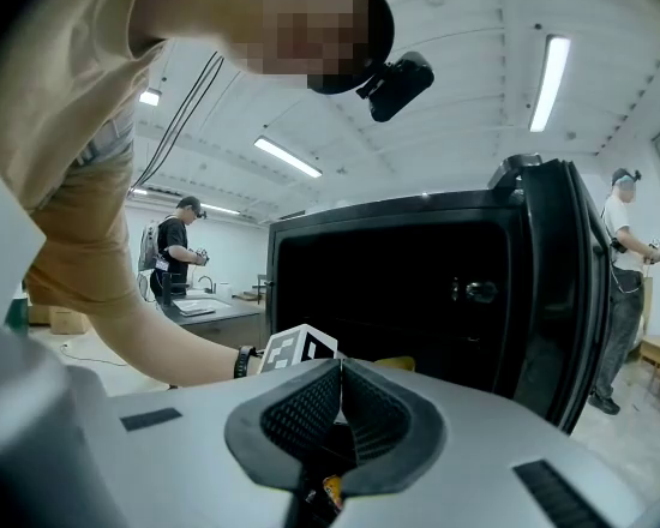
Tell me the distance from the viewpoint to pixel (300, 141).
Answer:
Roughly 290.3 cm.
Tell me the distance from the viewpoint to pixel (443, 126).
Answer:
Roughly 217.4 cm.
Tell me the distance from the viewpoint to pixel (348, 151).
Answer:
Roughly 323.2 cm.
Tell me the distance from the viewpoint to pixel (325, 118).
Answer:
Roughly 232.6 cm.
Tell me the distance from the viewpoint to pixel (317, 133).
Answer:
Roughly 270.5 cm.
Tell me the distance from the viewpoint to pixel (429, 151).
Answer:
Roughly 294.8 cm.
